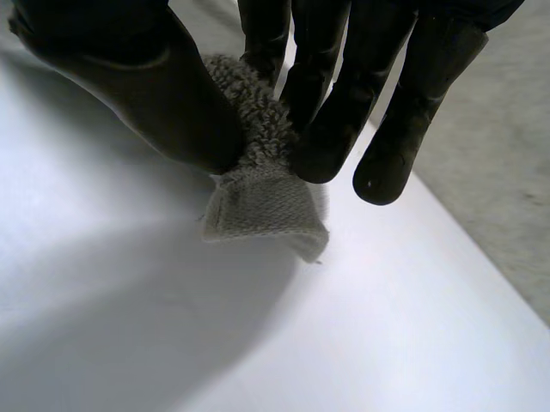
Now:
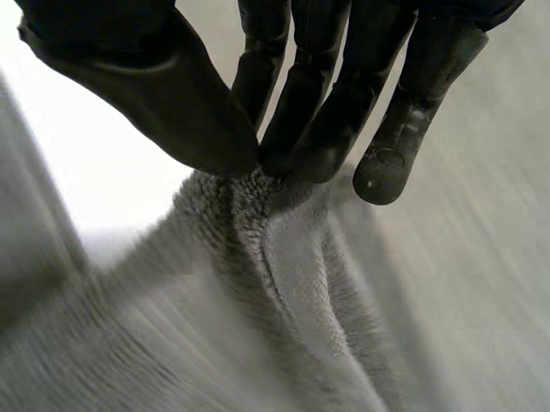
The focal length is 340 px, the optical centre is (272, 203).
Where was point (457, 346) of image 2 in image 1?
out of view
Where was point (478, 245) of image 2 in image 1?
out of view
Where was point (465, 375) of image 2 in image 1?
out of view
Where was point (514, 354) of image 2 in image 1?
out of view
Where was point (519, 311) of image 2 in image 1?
out of view
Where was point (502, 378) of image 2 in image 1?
out of view
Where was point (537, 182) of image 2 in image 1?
out of view
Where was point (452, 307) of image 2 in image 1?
out of view
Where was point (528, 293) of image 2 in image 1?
out of view
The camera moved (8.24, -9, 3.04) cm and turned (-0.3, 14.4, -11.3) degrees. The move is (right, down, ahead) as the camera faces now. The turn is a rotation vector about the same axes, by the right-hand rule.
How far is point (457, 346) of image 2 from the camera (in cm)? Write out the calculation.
Match in image 1: out of view, so can't triangulate
Estimated depth ≈ 53.2 cm
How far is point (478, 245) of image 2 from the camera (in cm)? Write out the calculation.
Match in image 1: out of view, so can't triangulate
Estimated depth ≈ 51.1 cm
